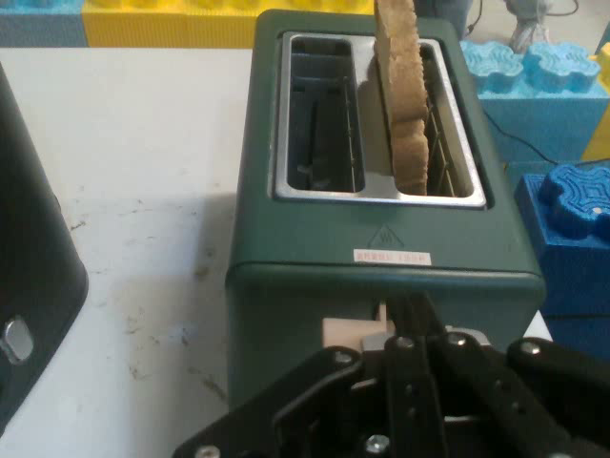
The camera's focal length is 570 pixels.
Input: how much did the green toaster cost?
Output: can't tell from the photo
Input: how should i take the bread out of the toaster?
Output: grip it gently by the part sticking up and pull it straight up so it doesn't crumble.
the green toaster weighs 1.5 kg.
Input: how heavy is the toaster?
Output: the toaster weighs 1.5 kg.
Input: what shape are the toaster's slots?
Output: long, narrow rectangles
Input: I want to know how far the spot at pixel <192, 250> is from the camera. Answer in a sentence.
Output: In this image, the depth of the spot at pixel <192, 250> is roughly 42.7 centimetres.
